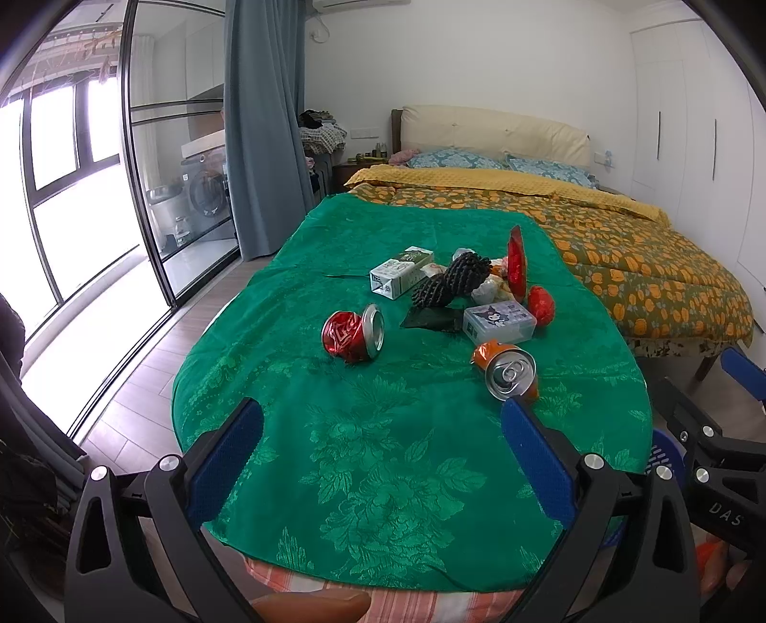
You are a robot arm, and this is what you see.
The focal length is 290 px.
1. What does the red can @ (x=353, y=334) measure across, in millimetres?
About 78 mm, judging by the image.
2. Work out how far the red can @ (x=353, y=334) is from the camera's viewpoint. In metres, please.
Its depth is about 0.32 m.
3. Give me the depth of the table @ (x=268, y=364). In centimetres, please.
Somewhere near 35 cm.
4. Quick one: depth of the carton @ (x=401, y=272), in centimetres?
About 45 cm.
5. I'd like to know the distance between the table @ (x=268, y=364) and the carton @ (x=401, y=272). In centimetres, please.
Around 24 cm.
